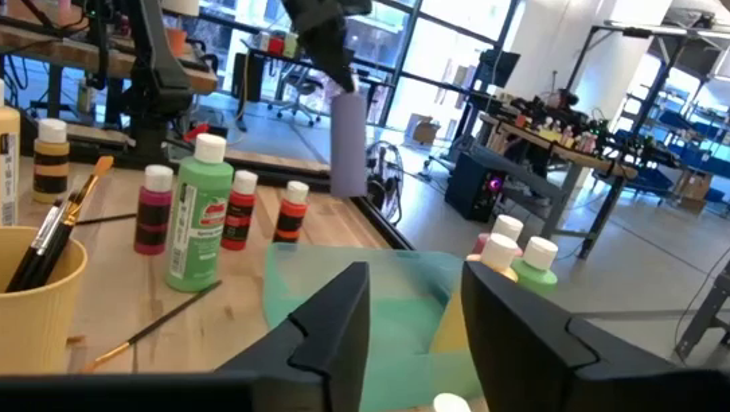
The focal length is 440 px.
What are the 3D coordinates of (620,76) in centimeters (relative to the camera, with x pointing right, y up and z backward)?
(276.3, 140.4, -458.2)

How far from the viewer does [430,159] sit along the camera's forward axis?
474.7cm

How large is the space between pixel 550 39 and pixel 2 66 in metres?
5.04

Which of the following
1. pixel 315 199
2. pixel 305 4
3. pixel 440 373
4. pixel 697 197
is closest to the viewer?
pixel 440 373

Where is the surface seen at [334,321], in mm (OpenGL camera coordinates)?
(-5, -19, -73)

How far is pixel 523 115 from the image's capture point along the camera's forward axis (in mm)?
3504

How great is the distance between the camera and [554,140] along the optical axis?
329.0 centimetres

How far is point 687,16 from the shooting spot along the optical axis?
441.4 centimetres

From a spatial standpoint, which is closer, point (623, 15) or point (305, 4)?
point (305, 4)

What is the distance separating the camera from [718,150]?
16.345 feet

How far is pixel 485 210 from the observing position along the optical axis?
11.902 ft

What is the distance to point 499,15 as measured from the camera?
5.00 meters

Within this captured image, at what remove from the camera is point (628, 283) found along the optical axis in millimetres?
3291

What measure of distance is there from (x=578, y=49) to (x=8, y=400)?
577.6 centimetres

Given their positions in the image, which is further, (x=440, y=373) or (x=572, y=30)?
(x=572, y=30)

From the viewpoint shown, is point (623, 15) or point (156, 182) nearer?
point (156, 182)

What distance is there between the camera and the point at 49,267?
11.90 inches

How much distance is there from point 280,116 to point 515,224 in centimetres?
462.5

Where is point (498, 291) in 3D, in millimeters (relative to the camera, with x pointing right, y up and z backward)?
(27, -17, -86)

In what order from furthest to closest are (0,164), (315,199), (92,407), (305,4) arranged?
(315,199) → (305,4) → (0,164) → (92,407)

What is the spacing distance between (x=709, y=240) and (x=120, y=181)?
6.14 metres

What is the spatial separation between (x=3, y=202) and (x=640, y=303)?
3.51 m

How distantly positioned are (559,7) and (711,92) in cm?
211.5
